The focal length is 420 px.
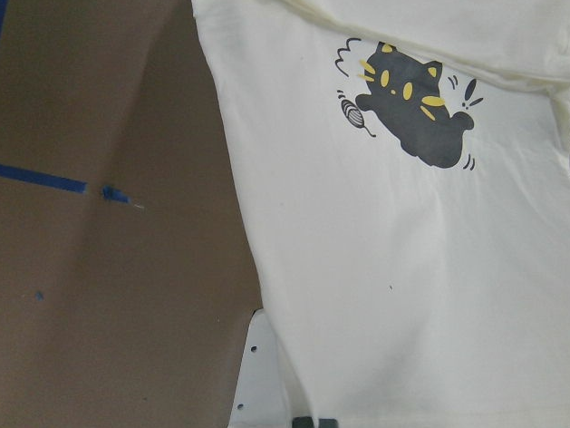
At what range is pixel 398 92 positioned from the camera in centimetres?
40.9

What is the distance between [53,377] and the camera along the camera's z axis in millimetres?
391

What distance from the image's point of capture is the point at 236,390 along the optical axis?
1.402 ft

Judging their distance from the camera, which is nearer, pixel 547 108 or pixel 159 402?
pixel 159 402

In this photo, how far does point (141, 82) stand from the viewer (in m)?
0.393

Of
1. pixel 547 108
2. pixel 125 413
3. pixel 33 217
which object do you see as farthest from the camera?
pixel 547 108

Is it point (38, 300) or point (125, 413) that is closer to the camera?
point (38, 300)

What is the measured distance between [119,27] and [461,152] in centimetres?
35.3

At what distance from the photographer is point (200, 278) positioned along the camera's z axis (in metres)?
0.425

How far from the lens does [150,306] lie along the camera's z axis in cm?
41.2

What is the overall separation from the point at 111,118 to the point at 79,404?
273mm

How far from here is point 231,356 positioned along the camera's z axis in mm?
442

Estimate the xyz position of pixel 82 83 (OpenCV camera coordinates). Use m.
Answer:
(-0.181, -0.116, 0.377)

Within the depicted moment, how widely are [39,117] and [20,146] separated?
0.098 ft

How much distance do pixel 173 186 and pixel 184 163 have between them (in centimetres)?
2.4

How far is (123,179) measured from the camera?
15.56 inches

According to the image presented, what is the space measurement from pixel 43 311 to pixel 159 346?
111mm

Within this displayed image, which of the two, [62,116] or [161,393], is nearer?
[62,116]

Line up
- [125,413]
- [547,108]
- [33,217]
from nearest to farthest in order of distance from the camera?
[33,217], [125,413], [547,108]

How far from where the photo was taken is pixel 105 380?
1.332 feet

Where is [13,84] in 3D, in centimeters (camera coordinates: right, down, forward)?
(-23.3, -11.1, 36.0)

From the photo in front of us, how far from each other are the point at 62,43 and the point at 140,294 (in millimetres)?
237

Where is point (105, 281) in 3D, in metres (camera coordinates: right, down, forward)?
(-0.169, 0.064, 0.397)
